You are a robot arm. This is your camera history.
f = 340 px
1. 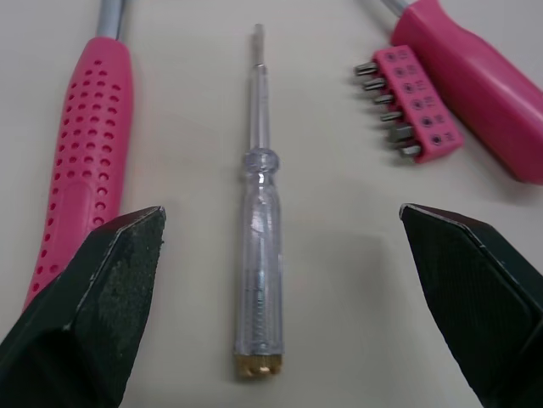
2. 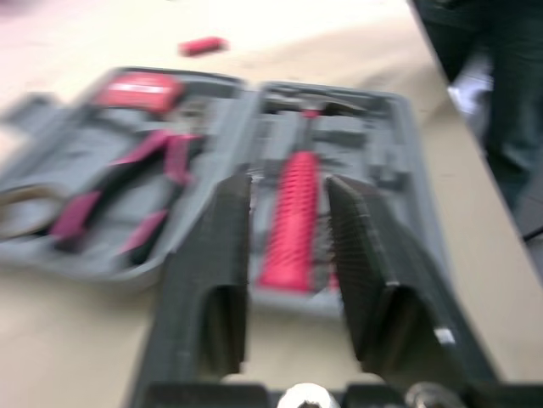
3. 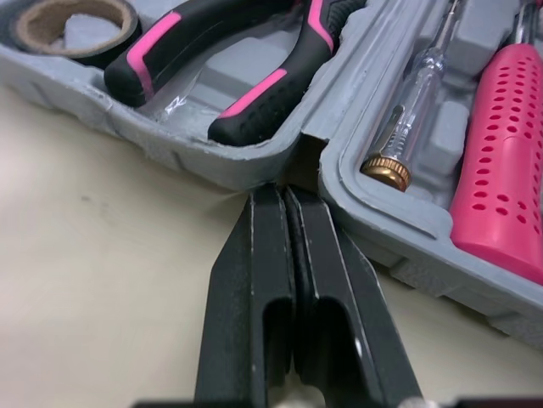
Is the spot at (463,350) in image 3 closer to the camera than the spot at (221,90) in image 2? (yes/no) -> yes
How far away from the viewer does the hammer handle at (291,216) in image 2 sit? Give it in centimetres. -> 16.9 cm
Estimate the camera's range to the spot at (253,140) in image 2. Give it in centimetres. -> 22.8 cm
